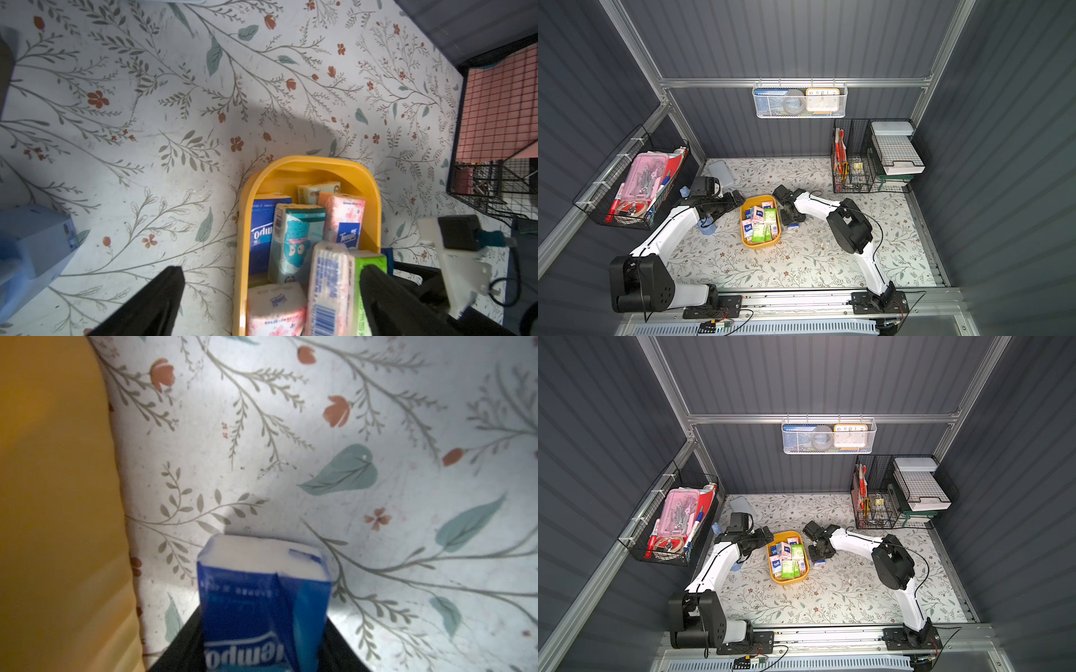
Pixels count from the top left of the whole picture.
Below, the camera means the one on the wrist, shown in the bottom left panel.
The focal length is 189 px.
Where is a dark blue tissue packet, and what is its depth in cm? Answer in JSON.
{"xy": [262, 591], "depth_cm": 6.7}
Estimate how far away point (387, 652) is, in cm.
10.6
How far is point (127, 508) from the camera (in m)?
0.098
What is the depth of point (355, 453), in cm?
8.4
